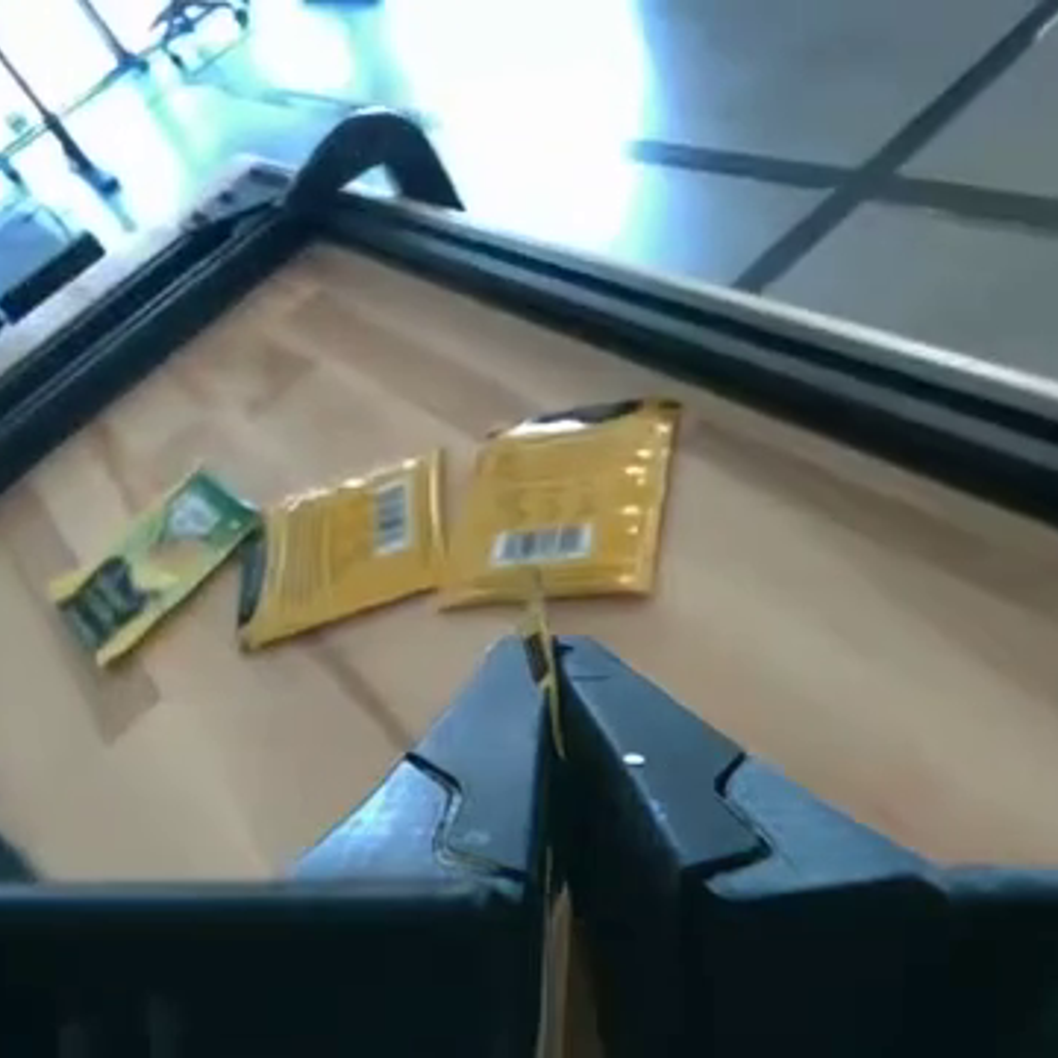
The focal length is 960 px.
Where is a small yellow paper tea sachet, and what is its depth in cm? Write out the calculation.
Position in the image: (116, 598)
Edges: (72, 630), (239, 500)
Size in pixels = √((239 - 72)² + (630 - 500)²) = 212 px
True size ≈ 7.7 cm
Depth = focal length × true size / size in pixels = 960 × 7.7 / 212 = 34.9 cm
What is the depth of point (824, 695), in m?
0.211
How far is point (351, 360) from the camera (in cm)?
39.5
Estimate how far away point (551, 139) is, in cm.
246.0
